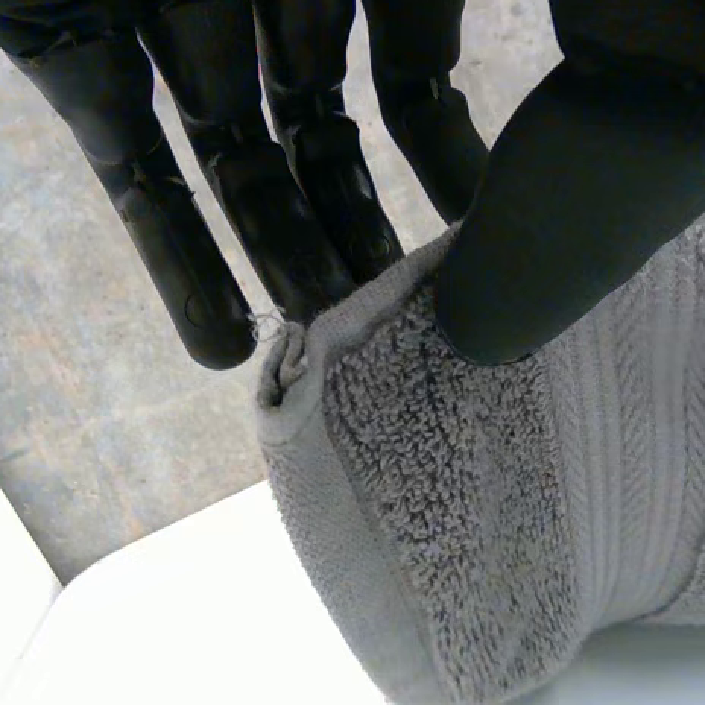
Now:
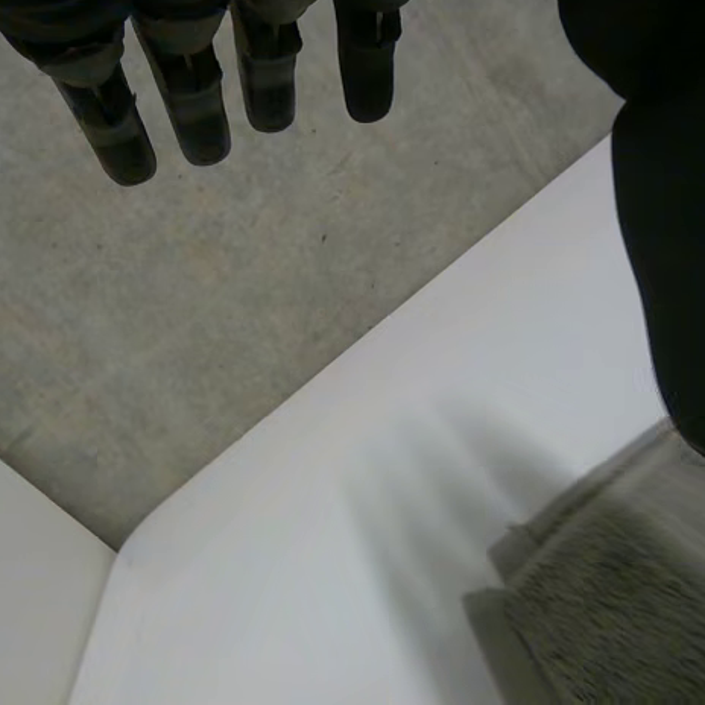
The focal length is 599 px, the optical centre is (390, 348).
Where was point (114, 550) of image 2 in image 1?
[62, 584]
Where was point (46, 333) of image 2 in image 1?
[70, 369]
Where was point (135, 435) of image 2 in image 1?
[117, 479]
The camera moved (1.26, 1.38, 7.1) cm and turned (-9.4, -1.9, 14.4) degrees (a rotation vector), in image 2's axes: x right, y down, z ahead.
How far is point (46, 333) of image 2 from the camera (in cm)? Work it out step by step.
Match in image 1: (70, 369)
Lens distortion: small
Without the rotation = (70, 369) rotated by (9.4, 1.9, -14.4) degrees = (99, 347)
Disparity in x = 99 - 46 = 53 px
Pixels from centre = 99 - 390 = -291 px
Depth = (focal length · move right - pixels from centre · move ahead) / disparity = (599 · 1.26 - (-291) · 7.1) / 53 = (754.74 - (-2066.1)) / 53 = 2820.84 / 53 = 53.2 cm
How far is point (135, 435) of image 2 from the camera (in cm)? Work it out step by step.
Match in image 1: (117, 479)
Lens distortion: small
Without the rotation = (117, 479) rotated by (9.4, 1.9, -14.4) degrees = (175, 437)
Disparity in x = 175 - 135 = 40 px
Pixels from centre = 175 - 390 = -215 px
Depth = (focal length · move right - pixels from centre · move ahead) / disparity = (599 · 1.26 - (-215) · 7.1) / 40 = (754.74 - (-1526.5)) / 40 = 2281.24 / 40 = 57.0 cm
